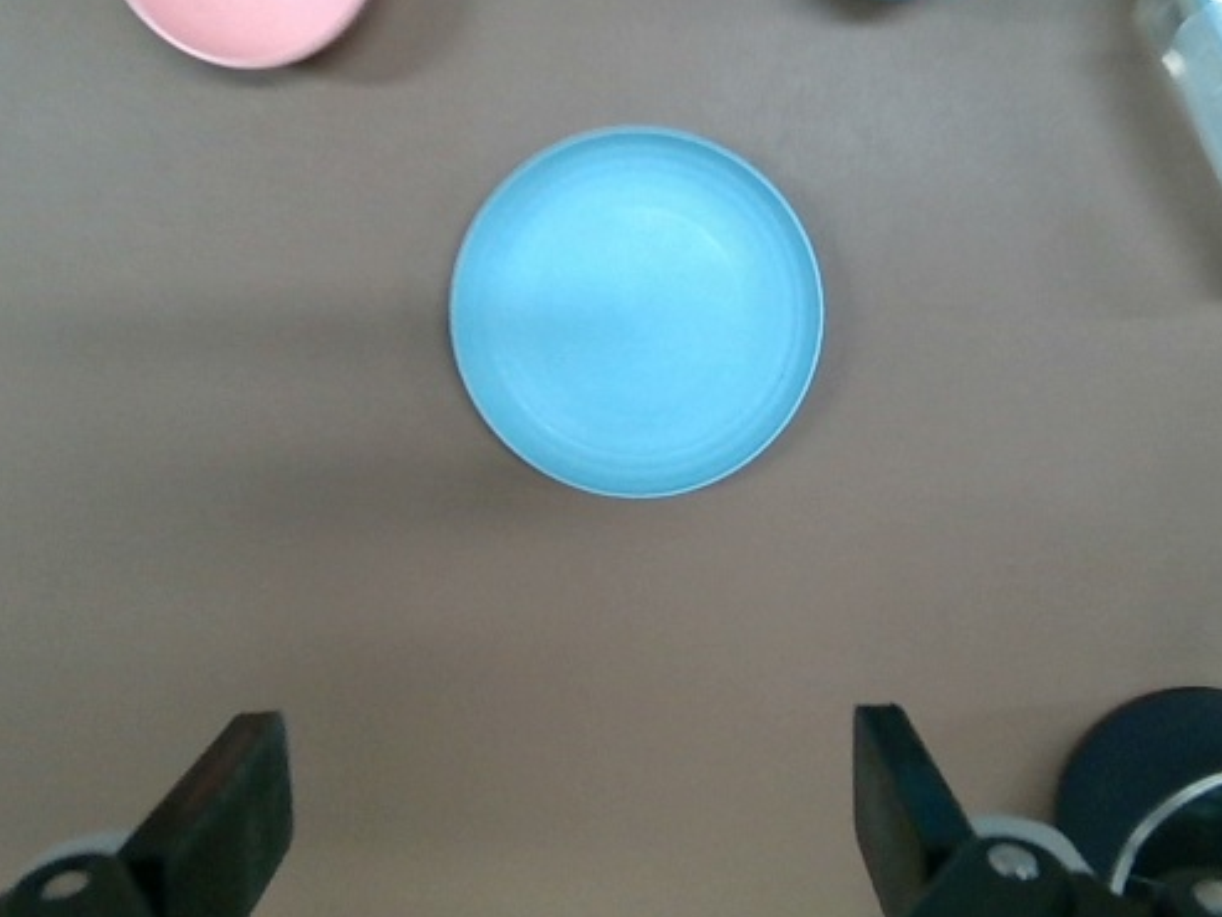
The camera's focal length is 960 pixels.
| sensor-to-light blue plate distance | 532 mm |
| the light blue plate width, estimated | 200 mm |
